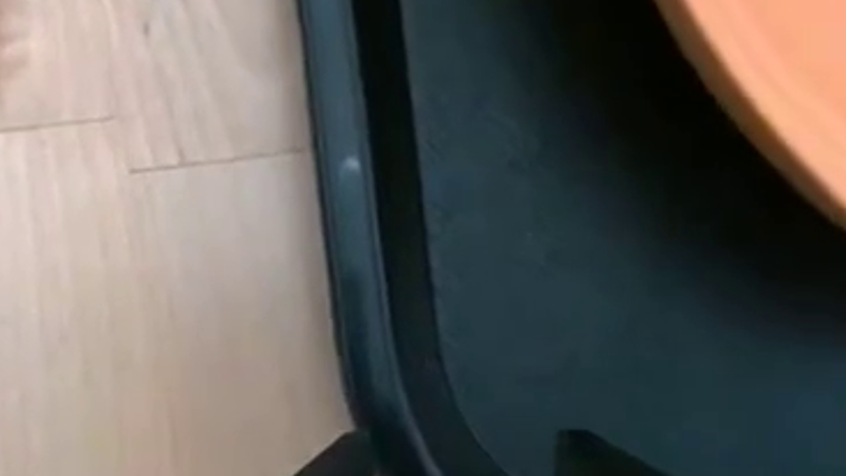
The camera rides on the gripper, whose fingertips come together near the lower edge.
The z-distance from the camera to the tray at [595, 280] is 15.8cm.
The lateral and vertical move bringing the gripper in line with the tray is 3.2cm right and 1.1cm up.
